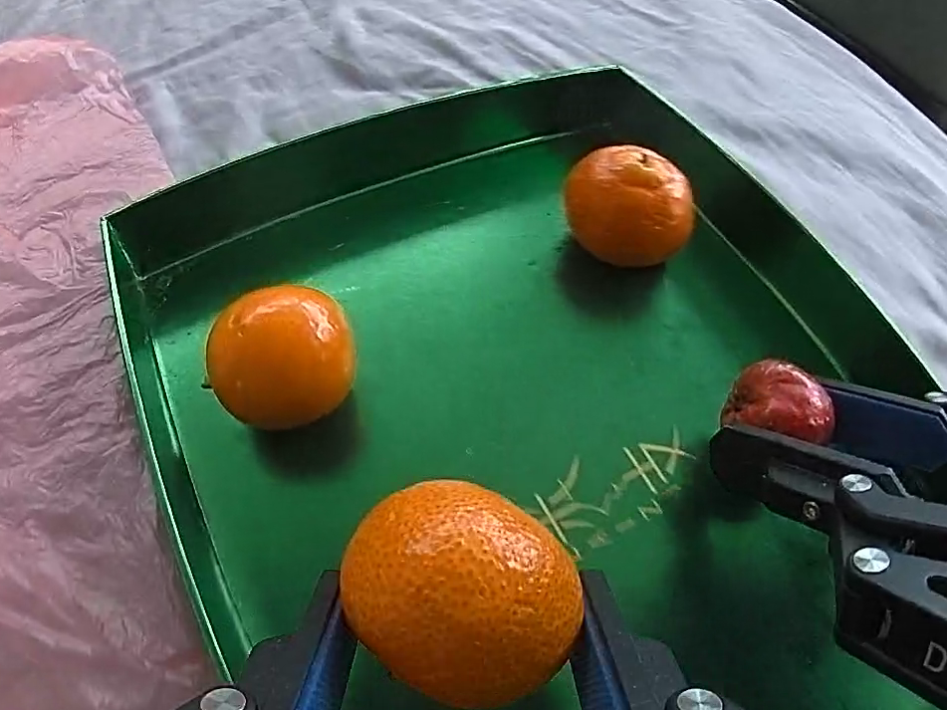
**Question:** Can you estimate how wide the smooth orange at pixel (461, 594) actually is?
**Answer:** 4.1 centimetres

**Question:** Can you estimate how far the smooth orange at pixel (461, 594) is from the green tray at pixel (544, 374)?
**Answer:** 10.7 centimetres

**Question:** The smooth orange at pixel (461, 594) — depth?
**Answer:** 9.0 centimetres

